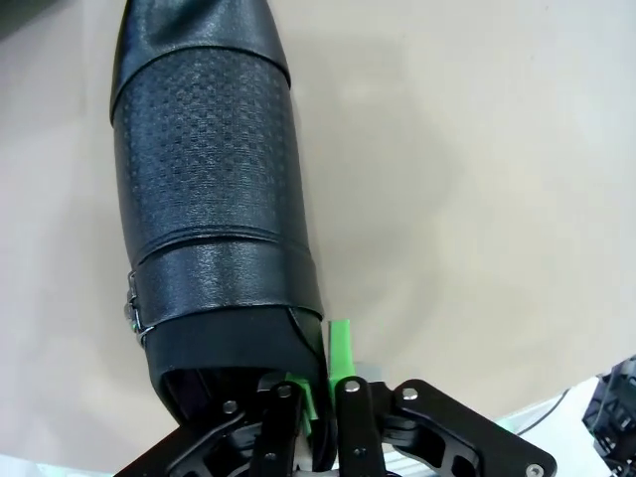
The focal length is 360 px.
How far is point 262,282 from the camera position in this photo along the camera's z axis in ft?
0.348

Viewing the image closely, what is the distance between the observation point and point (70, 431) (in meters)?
0.239

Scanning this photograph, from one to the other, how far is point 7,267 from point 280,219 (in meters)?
0.209

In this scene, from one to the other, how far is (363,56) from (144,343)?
16.1 centimetres

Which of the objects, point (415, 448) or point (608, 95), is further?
point (608, 95)

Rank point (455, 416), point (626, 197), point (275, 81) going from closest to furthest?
point (455, 416), point (275, 81), point (626, 197)

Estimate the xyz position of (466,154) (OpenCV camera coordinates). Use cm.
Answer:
(8.4, -5.1, 18.8)

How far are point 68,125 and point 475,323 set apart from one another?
286 millimetres

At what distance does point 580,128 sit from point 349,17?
0.169 metres

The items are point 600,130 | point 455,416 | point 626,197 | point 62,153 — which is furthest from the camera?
point 626,197

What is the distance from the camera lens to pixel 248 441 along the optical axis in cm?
9.8

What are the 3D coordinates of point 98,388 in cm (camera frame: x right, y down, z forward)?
(-16.4, 10.8, 22.2)

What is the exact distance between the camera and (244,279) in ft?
0.341

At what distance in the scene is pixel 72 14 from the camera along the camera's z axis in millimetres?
134

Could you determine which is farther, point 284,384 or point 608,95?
point 608,95

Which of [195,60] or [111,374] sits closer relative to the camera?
[195,60]

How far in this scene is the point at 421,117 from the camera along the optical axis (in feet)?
0.586

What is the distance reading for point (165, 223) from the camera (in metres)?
0.110

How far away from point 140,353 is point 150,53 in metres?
0.183

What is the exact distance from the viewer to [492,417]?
0.282m

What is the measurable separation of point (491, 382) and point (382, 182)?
0.196m

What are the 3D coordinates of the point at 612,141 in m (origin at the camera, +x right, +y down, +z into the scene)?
(0.217, -0.075, 0.194)

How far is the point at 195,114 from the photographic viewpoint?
4.59 inches
